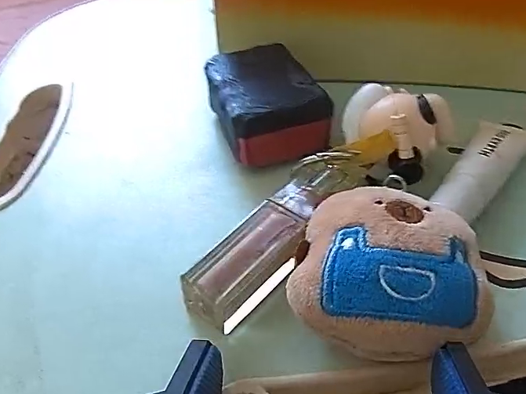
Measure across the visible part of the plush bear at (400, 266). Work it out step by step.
True span ≈ 4.7 cm
Opposite edges: (368, 360), (424, 200)
Span in pixels = sqrt((424 - 368)^2 + (360 - 200)^2) = 170 px
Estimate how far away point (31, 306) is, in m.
0.141
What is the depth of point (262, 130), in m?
0.172
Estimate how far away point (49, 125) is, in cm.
22.8
